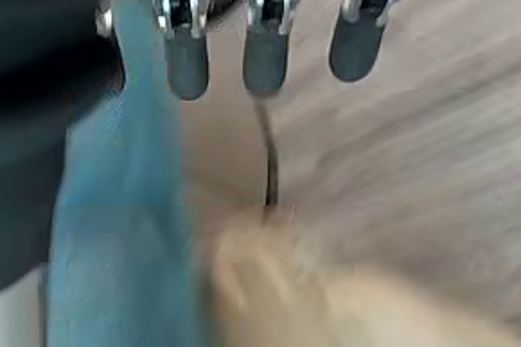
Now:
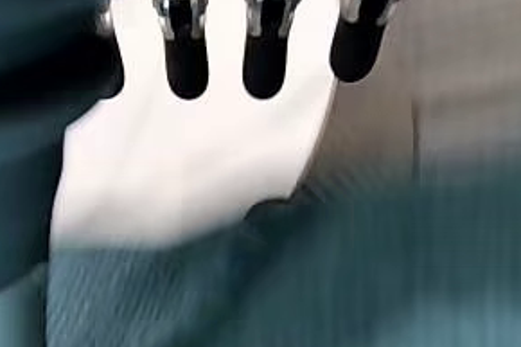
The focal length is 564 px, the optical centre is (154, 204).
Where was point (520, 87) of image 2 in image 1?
[339, 97]
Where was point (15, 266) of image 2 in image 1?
on the gripper
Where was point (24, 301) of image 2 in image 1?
on the gripper
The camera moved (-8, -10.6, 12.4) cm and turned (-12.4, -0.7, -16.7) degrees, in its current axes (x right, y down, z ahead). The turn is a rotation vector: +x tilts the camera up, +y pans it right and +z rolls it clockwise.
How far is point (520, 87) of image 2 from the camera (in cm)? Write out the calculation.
In image 1: (339, 97)
Lens distortion: small
With the camera's turn undone = (339, 97) rotated by (12.4, 0.7, 16.7) degrees = (400, 28)
Disparity in x = 400 - 520 = -120 px
Pixels from centre = 400 - 154 = 246 px
Depth = (focal length * move right - pixels from centre * move ahead) / disparity = (564 * (-8) - 246 * 12.4) / (-120) = (-4512 - 3050.4) / (-120) = -7562.4 / (-120) = 63.0 cm
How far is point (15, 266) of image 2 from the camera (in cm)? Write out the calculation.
In image 1: it moves with the camera, so can't triangulate
Depth by eye ≈ 7.6 cm
